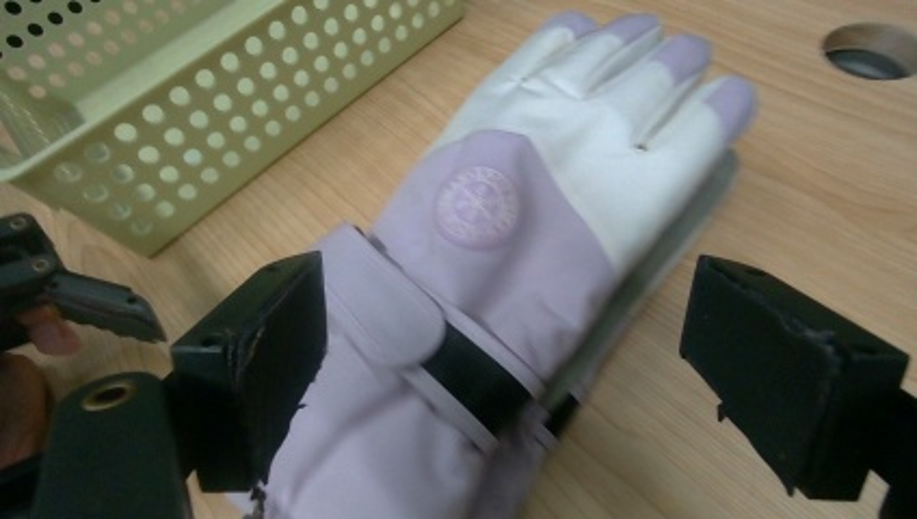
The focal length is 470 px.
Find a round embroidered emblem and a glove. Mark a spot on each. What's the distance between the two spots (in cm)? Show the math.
Round embroidered emblem: at (479, 197), depth ≈ 15.7 cm
Glove: at (574, 154), depth ≈ 16.8 cm
Difference across the image ≈ 3.8 cm
Depth difference = 16.8 - 15.7 = 1.1 cm
Straight-line distance = √(difference across the image² + depth difference²) = √(3.8² + 1.1²) = 4.0 cm
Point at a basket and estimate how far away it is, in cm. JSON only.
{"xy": [163, 91], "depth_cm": 21.9}
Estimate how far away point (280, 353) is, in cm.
7.5
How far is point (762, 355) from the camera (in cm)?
7.3
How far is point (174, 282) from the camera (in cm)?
25.6
